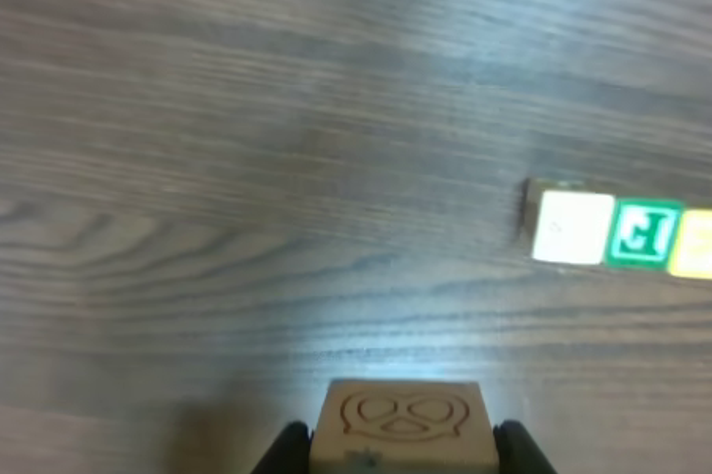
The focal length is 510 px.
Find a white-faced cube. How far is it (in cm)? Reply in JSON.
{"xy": [574, 229], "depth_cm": 21.5}
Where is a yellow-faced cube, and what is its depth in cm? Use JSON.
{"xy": [711, 244], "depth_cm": 21.8}
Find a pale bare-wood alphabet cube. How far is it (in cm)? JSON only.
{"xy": [402, 459], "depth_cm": 8.0}
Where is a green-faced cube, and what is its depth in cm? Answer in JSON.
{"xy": [643, 237], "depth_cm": 21.6}
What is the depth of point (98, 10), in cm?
21.3
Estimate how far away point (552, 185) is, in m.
0.231
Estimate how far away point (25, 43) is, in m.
0.217
